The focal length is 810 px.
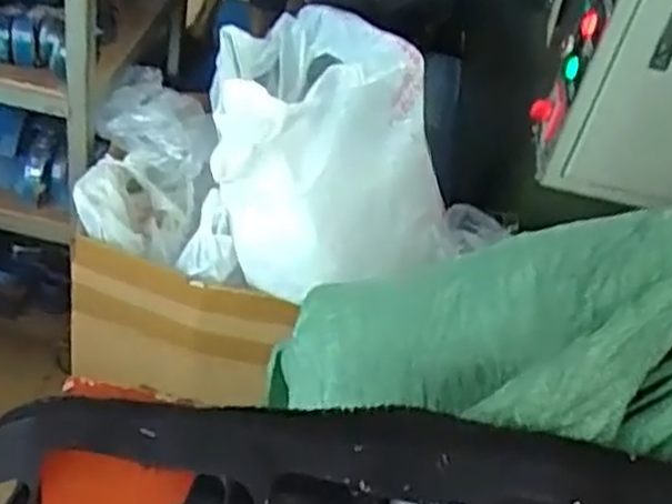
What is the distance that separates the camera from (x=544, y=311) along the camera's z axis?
620 millimetres

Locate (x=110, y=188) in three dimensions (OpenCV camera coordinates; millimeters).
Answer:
(-339, -96, 1222)

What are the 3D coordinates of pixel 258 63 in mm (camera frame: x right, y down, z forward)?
(-131, -317, 1366)

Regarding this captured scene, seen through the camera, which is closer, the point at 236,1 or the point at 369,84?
the point at 369,84

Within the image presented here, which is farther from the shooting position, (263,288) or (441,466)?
(263,288)

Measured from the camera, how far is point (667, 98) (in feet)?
3.230

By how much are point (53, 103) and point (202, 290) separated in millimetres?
355

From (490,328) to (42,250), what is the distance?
113.3 cm

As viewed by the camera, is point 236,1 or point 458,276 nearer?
point 458,276

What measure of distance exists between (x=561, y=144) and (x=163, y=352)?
2.484 ft

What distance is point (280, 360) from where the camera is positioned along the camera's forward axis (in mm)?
894

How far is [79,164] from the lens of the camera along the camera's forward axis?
1.430 metres

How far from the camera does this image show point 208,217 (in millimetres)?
1257

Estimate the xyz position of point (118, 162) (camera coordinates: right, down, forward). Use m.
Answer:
(-0.354, -0.146, 1.322)

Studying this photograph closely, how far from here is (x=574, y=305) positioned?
1.977 ft

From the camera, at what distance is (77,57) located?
4.309 feet

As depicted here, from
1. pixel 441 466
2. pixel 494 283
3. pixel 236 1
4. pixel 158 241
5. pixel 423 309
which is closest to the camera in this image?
pixel 441 466

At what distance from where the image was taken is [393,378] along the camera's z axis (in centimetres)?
76.3

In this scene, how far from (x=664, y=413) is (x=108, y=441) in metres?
0.385

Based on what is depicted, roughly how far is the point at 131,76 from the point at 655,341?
99.8cm

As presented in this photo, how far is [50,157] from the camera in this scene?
143.7 centimetres

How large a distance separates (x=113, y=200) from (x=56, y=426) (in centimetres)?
76.2

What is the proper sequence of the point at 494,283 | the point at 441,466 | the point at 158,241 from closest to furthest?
1. the point at 441,466
2. the point at 494,283
3. the point at 158,241
